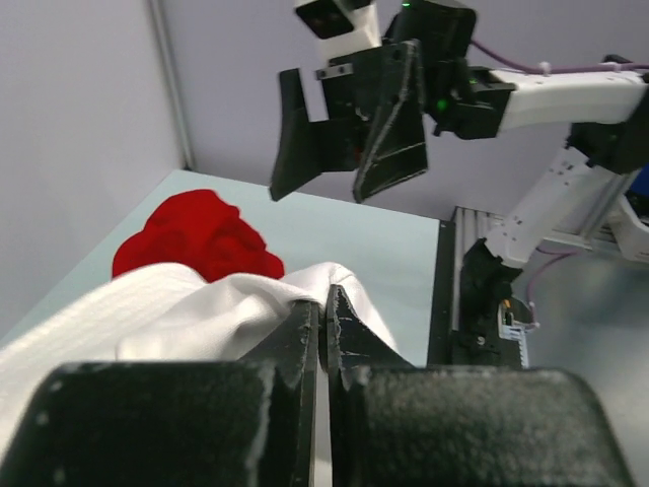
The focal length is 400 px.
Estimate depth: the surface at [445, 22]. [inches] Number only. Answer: 14.0
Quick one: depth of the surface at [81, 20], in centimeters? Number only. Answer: 69.2
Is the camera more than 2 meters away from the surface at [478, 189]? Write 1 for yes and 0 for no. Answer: 0
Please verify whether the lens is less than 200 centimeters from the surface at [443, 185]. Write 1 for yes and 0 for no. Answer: 1
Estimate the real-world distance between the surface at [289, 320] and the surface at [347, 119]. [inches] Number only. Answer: 11.1
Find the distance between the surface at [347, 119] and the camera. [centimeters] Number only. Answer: 35.5
